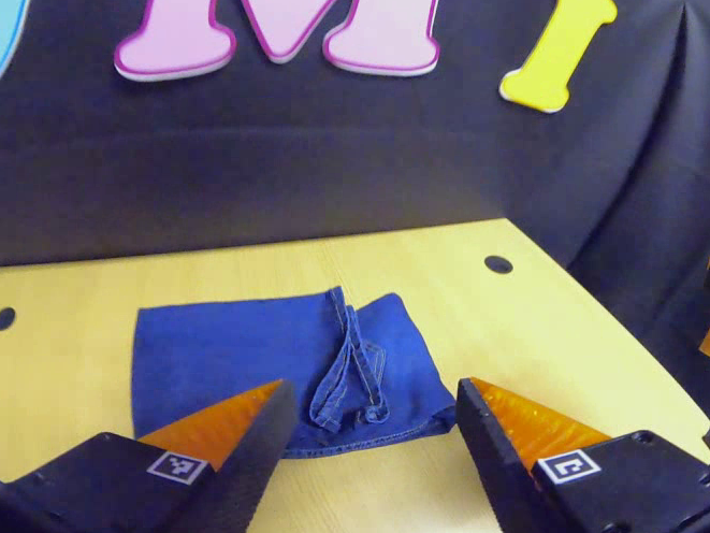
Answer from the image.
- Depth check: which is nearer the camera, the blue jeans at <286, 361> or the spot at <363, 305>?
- the blue jeans at <286, 361>
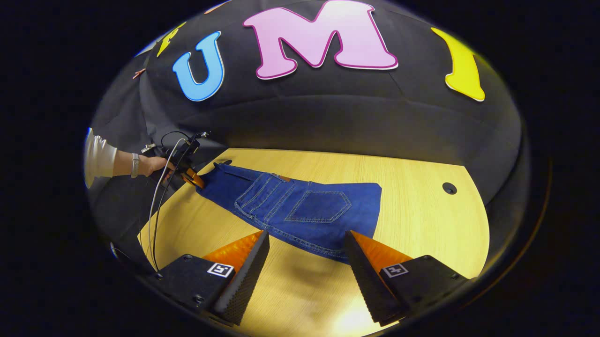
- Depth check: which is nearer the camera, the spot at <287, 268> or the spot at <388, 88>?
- the spot at <287, 268>
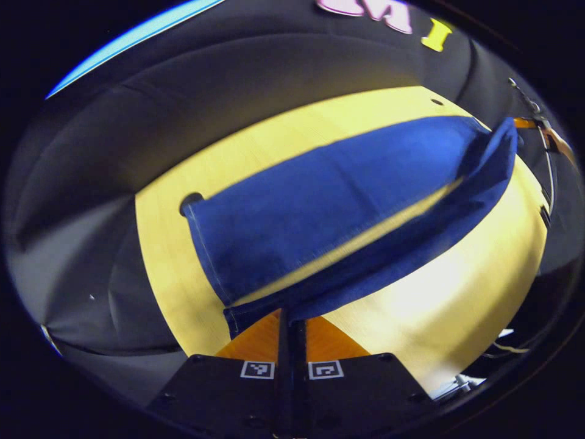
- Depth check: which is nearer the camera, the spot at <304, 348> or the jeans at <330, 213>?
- the spot at <304, 348>
